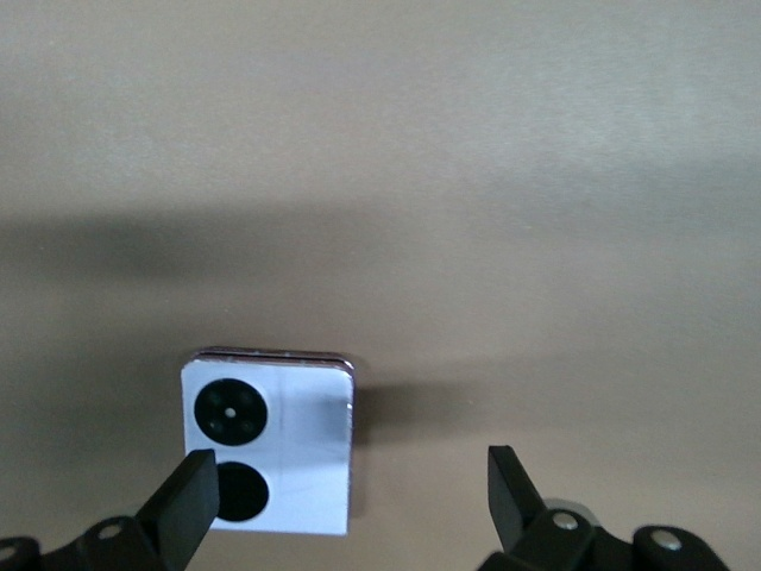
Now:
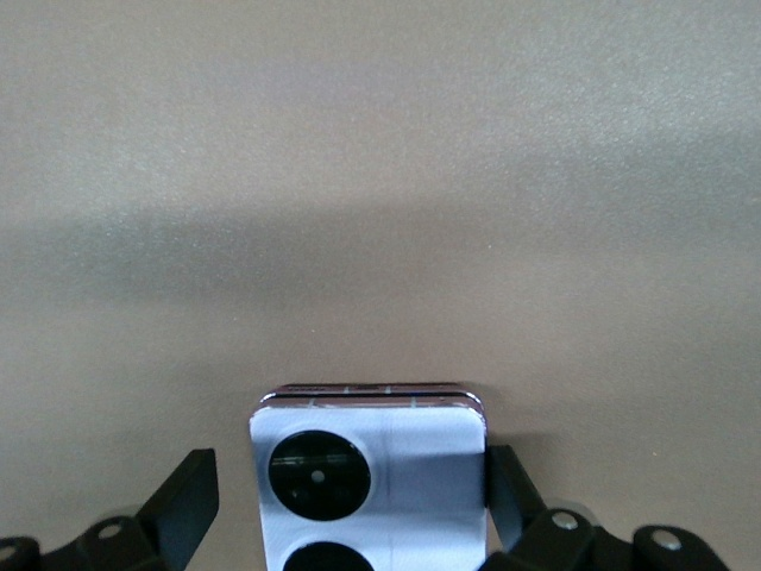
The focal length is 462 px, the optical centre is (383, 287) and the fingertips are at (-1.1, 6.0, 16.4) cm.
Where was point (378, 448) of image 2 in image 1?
[275, 395]
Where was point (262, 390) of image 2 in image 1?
[191, 349]
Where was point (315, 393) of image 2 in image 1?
[232, 353]
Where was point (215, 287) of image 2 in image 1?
[162, 270]
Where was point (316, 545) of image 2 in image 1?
[226, 464]
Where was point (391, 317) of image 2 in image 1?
[298, 299]
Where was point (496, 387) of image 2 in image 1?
[365, 356]
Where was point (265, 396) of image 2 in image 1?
[195, 353]
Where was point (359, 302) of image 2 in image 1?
[275, 286]
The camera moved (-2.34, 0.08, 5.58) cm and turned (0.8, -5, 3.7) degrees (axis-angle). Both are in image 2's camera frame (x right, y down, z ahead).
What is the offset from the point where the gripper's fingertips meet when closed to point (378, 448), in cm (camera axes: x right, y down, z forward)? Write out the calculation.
Same point in image 1: (275, 395)
Lens distortion: small
Without the rotation = (275, 395) rotated by (-0.8, 5, -3.7) degrees = (324, 405)
Parallax in x = 324 − 378 = -54 px
Pixels from centre = 324 − 383 = -59 px
Depth = (focal length × move right − pixels from centre × move ahead) / parallax = (462 × (-2.34) − (-59) × 5.58) / (-54) = (-1081.08 − (-329.22)) / (-54) = -751.86 / (-54) = 13.9 cm
Right of the camera = (x − centre x) × depth / focal length = (378 − 383) × 13.9 / 462 = -0.2 cm
Down from the camera = (y − centre y) × depth / focal length = (448 − 287) × 13.9 / 462 = 4.8 cm
From the fingertips = (right, down, depth) − fingertips = (-0.2, 4.8, 13.9) − (-1.1, 6.0, 16.4) = (0.9, -1.2, -2.5) cm
Between the fingers? maybe
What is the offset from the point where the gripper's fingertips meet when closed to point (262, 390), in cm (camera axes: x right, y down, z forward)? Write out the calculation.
Same point in image 1: (191, 349)
Lens distortion: small
Without the rotation = (191, 349) rotated by (-0.8, 5, -3.7) degrees = (241, 364)
Parallax in y = 364 − 390 = -26 px
Pixels from centre = 364 − 287 = 77 px
Depth = (focal length × move down − pixels from centre × move ahead) / parallax = (462 × 0.08 − 77 × 5.58) / (-26) = (36.96 − 429.66) / (-26) = -392.7 / (-26) = 15.1 cm
Right of the camera = (x − centre x) × depth / focal length = (262 − 383) × 15.1 / 462 = -4.0 cm
Down from the camera = (y − centre y) × depth / focal length = (390 − 287) × 15.1 / 462 = 3.4 cm
From the fingertips = (right, down, depth) − fingertips = (-4.0, 3.4, 15.1) − (-1.1, 6.0, 16.4) = (-2.9, -2.6, -1.3) cm
Between the fingers? no
